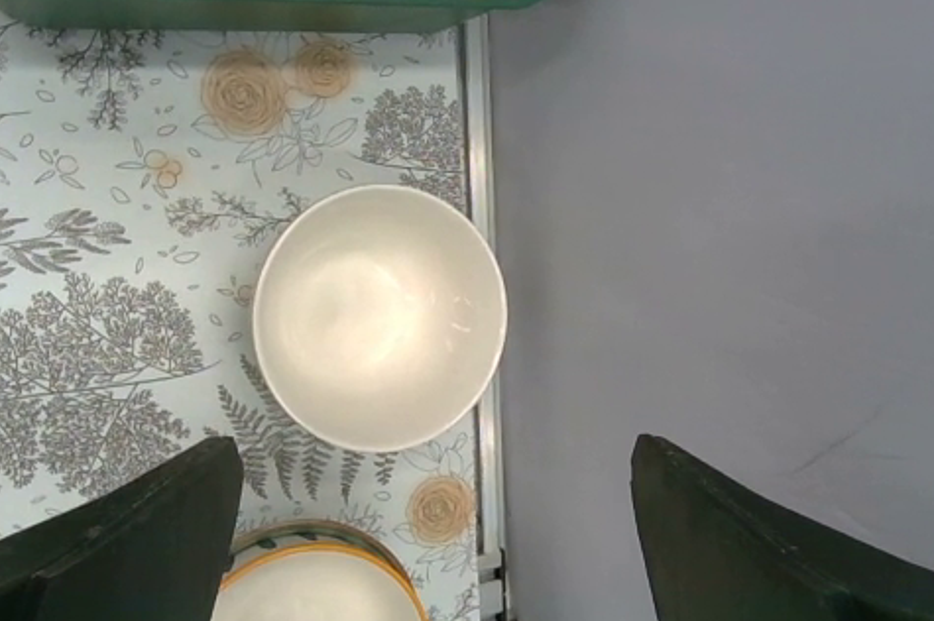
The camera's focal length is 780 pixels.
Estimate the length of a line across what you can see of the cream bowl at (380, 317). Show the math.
Real size ≈ 11.5 cm
Edge pixels: (379, 185), (379, 451)
Size in pixels = 451 − 185 = 266 px
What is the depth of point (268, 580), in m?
0.343
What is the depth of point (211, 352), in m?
0.366
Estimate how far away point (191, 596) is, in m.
0.120
